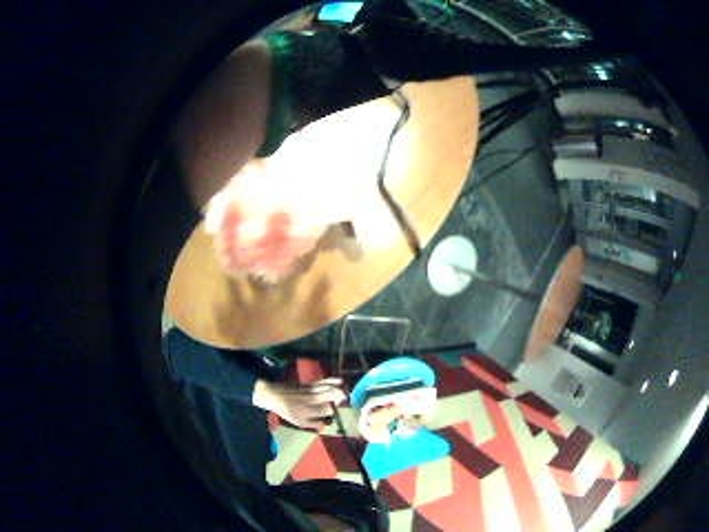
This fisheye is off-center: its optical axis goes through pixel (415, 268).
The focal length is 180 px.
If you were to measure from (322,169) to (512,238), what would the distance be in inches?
88.97

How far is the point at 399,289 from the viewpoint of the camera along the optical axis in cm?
167.8

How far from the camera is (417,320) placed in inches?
70.41

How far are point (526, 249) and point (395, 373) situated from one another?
7.212ft

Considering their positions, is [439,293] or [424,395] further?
[439,293]

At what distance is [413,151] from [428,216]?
10.2cm

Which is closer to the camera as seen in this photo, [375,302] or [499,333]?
[375,302]

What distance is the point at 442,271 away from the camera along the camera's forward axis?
1.740m

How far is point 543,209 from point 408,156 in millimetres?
2770

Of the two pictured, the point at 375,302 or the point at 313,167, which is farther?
the point at 375,302

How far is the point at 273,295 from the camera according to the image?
0.670 ft

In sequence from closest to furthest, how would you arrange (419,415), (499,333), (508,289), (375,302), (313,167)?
(313,167) < (419,415) < (508,289) < (375,302) < (499,333)

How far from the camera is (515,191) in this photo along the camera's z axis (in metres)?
1.924

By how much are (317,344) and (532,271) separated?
107.76 inches

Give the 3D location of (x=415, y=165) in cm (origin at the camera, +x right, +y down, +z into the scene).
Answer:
(0.0, -15.1, 23.9)

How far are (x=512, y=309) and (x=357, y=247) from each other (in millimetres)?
2553

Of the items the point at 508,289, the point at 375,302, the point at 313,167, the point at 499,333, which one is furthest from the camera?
the point at 499,333

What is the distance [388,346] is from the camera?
5.525ft

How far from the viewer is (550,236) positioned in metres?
2.256

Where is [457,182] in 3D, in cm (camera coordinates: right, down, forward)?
(6.9, -14.1, 27.4)

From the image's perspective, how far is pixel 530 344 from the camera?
0.629m

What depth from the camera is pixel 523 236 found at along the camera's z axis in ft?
6.787

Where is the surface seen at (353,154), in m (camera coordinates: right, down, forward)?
(-0.082, -0.151, 0.201)
